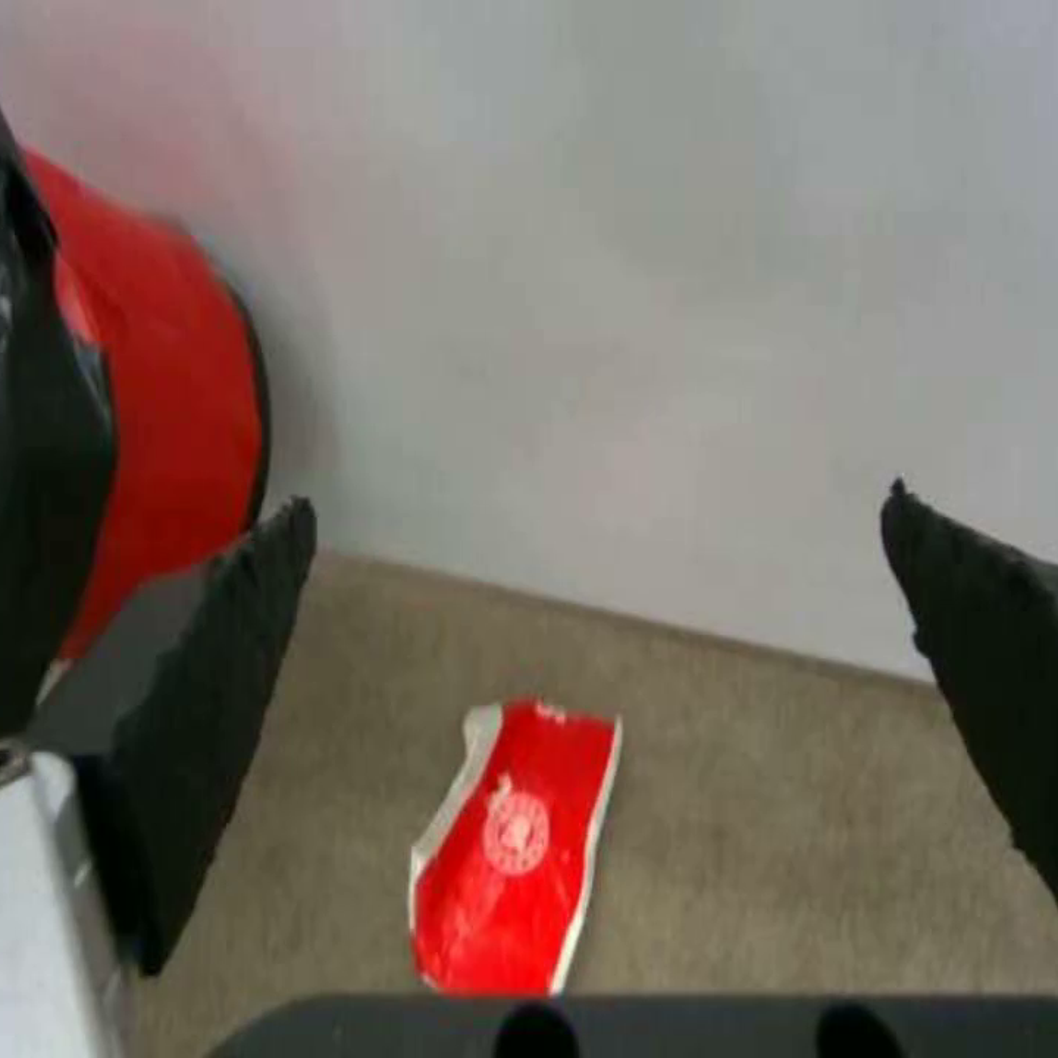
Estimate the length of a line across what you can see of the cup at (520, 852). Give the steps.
Actual span ~ 10.3 cm
Opposite edges: (422, 831), (595, 868)
Apparent span = sqrt((595 - 422)**2 + (868 - 831)**2) = 177 px
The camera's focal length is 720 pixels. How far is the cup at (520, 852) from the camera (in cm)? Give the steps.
Depth = focal length * actual span / apparent span = 720 * 10.3 / 177 = 41.9 cm
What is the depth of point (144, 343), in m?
0.318
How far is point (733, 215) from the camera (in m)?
0.328
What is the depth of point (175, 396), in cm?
33.6
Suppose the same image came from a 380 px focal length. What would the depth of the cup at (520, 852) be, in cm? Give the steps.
Depth = focal length * actual span / apparent span = 380 * 10.3 / 177 = 22.1 cm
